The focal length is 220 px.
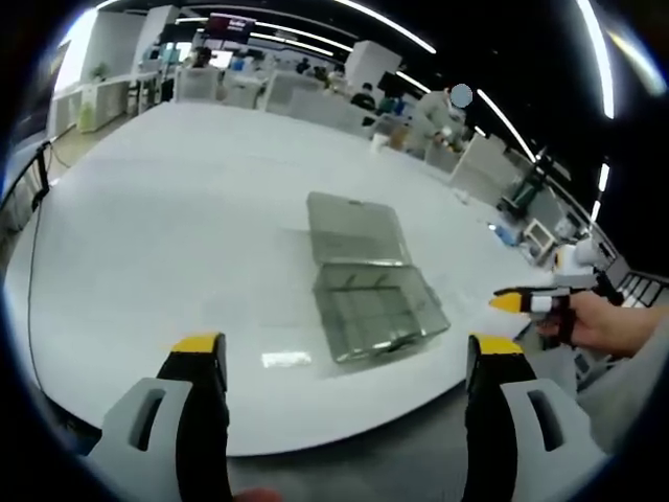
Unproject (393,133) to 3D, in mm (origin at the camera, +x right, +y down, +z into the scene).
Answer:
(678, -1500, 2724)

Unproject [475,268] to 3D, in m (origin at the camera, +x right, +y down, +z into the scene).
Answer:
(0.362, 0.069, 0.534)

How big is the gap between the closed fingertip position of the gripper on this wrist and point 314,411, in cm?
13.0

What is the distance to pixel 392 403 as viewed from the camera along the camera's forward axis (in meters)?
0.206

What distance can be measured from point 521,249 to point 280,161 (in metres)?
1.206

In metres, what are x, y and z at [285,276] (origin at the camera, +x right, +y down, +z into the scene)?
(-0.078, 0.045, 0.289)

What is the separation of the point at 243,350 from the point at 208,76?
2.181 m

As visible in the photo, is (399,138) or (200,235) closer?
(200,235)

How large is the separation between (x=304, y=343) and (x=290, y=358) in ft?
0.085

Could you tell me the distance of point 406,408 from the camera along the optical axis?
0.204m

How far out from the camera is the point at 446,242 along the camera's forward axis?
576mm

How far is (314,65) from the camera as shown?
140.51 inches

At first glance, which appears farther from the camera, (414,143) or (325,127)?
(414,143)

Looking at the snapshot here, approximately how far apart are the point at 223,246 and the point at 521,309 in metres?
0.430

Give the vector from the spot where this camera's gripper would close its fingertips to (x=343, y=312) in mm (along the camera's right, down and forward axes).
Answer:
(2, 39, 157)

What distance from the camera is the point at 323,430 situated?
0.160 meters

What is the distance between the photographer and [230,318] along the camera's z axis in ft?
0.701

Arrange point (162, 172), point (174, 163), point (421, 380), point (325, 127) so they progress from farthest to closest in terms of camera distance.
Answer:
point (325, 127), point (174, 163), point (162, 172), point (421, 380)

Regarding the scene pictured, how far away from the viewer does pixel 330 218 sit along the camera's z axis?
1.090 feet

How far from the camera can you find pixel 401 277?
346 millimetres

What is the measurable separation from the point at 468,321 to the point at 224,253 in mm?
437

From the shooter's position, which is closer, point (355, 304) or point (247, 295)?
point (247, 295)

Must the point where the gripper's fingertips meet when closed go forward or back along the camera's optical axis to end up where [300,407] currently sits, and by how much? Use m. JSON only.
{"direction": "forward", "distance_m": 0.048}

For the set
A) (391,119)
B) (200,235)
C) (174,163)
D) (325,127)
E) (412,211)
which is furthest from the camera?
(391,119)

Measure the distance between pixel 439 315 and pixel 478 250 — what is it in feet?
1.594

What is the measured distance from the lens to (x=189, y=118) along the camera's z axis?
0.589 m

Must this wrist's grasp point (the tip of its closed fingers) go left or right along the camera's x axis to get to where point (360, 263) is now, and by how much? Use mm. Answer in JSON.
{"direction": "right", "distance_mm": 26}
